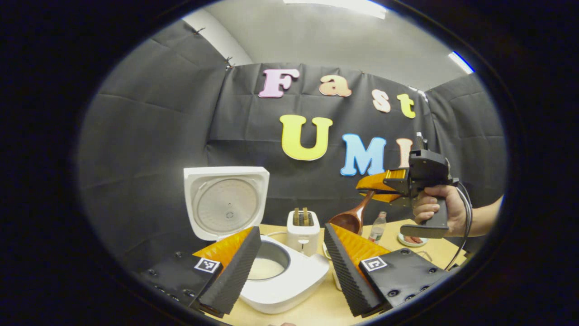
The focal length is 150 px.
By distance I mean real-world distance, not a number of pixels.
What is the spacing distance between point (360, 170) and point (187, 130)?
3.927ft

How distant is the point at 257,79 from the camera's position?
94.9 centimetres

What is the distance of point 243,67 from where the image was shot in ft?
3.124

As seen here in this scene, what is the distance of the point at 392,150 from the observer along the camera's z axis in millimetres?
920

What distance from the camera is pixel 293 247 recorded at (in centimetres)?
50.6

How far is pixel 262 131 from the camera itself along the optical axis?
0.937 m

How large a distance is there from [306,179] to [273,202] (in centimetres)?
28.4

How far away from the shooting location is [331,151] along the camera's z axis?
94.0 cm

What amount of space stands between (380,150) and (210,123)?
128.3 cm

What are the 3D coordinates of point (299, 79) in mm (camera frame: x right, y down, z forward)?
(70, -774, 959)

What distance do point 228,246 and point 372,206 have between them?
106.7 cm

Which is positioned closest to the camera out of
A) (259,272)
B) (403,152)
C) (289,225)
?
(259,272)

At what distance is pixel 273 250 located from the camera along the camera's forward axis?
408mm

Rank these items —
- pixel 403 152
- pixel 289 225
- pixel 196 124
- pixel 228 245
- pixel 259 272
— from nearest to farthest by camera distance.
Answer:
pixel 228 245 < pixel 259 272 < pixel 289 225 < pixel 196 124 < pixel 403 152

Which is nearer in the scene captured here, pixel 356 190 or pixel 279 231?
pixel 279 231

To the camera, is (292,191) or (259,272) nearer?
(259,272)

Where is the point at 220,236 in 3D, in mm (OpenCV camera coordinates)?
(-224, 257, 367)

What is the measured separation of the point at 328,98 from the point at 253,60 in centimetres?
244.9

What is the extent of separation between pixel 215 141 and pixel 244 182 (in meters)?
0.715

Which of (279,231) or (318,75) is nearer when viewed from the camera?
(279,231)

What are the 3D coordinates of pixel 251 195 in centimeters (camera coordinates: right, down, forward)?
(-12.2, 10.6, 42.9)

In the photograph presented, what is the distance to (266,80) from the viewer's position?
953 millimetres

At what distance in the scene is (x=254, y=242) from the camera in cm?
11.9
